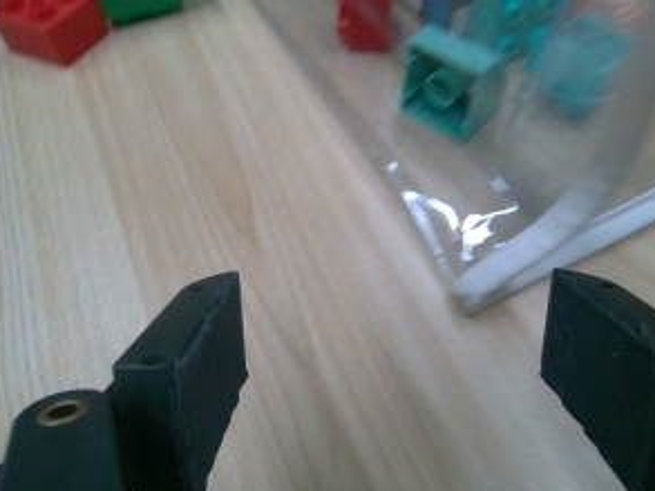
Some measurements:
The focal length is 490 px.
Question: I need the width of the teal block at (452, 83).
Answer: 0.037 metres

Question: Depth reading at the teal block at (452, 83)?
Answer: 0.177 metres

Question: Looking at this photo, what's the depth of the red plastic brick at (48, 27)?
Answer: 0.197 metres

